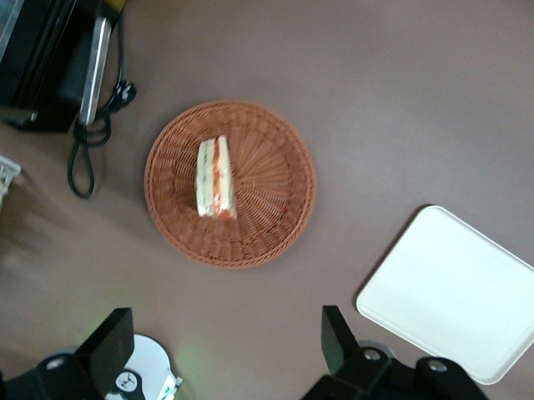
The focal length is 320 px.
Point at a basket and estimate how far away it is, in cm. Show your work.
Pixel: (273, 171)
Edges: (144, 184), (315, 184)
Apparent size = 315 - 144 = 171 px
Physical size ~ 29.3 cm
Distance from the camera = focal length * physical size / apparent size = 320 * 29.3 / 171 = 54.8 cm
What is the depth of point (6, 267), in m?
0.638
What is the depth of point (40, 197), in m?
0.612
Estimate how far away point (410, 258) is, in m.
0.641
